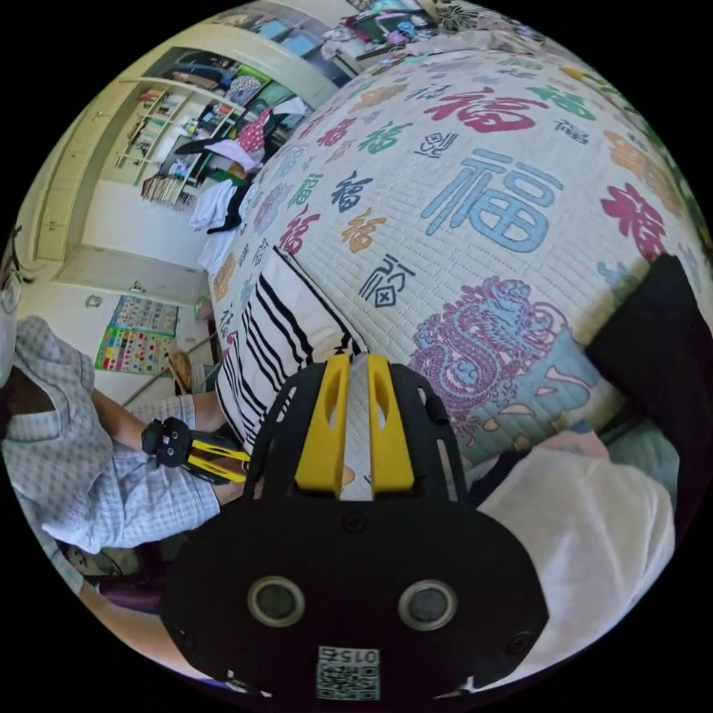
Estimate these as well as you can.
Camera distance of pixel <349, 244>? about 10.2 in
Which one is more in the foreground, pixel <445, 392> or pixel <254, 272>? pixel <445, 392>
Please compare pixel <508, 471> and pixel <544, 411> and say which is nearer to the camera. pixel <508, 471>
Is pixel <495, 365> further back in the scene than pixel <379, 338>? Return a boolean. false
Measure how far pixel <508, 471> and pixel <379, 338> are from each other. about 6.7 in
